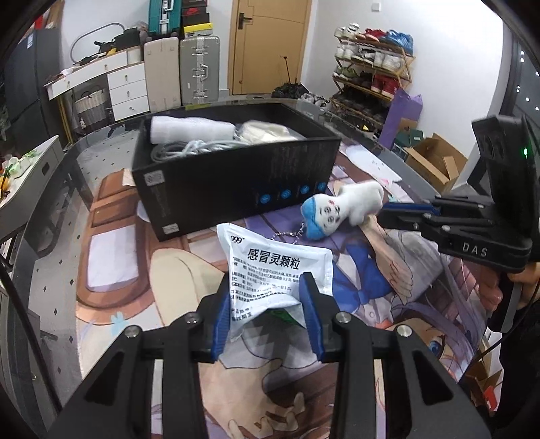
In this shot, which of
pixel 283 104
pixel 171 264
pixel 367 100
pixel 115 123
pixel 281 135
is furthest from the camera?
pixel 367 100

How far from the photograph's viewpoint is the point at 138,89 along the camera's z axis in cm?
123.0

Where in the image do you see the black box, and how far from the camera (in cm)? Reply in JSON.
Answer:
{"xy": [236, 182], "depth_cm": 16.0}

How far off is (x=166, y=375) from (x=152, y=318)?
9.6cm

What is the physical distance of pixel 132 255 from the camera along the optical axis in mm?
152

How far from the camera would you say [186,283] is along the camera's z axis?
144 millimetres

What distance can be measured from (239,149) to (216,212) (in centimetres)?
6.0

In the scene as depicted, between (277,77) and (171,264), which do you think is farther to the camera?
(277,77)

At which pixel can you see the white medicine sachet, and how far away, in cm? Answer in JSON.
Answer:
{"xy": [273, 270], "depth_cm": 12.7}

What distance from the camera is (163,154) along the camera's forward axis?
0.617 ft

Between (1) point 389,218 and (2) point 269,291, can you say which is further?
(1) point 389,218

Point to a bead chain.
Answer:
[291, 234]

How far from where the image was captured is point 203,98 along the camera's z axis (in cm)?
154.8

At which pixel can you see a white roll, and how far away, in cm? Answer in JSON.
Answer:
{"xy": [191, 128], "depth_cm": 18.6}

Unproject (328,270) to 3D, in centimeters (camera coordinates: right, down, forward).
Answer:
(4.3, 3.3, 14.1)

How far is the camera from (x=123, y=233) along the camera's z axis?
6.52 inches

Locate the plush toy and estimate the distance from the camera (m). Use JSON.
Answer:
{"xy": [338, 209], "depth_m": 0.170}

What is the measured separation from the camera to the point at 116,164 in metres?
0.272

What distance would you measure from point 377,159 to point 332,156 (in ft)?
0.651

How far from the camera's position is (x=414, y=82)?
3.302 feet

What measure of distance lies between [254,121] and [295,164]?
0.328 feet

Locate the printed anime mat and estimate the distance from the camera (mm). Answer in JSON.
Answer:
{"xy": [111, 267], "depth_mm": 140}

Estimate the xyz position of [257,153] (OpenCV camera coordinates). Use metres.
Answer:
(-0.009, -0.053, 0.148)
